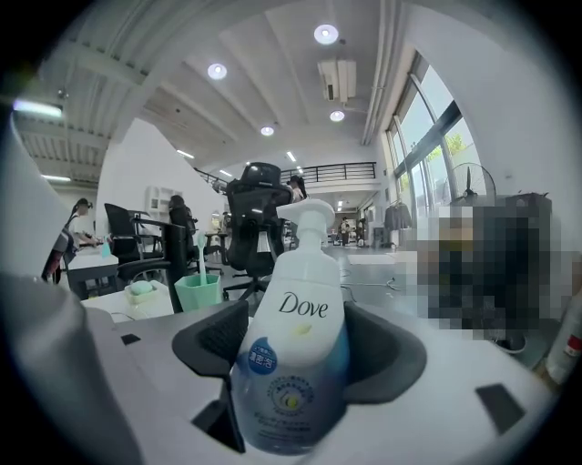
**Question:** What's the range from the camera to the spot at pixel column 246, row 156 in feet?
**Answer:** 23.6 feet

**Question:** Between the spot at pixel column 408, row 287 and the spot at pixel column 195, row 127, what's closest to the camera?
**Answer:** the spot at pixel column 408, row 287

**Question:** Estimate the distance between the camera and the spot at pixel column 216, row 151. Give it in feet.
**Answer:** 23.4 feet

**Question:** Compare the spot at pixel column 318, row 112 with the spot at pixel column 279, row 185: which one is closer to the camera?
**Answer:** the spot at pixel column 279, row 185

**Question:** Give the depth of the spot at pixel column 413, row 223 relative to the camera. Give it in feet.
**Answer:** 11.3 feet

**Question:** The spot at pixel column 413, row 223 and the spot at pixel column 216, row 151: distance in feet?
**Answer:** 33.3 feet

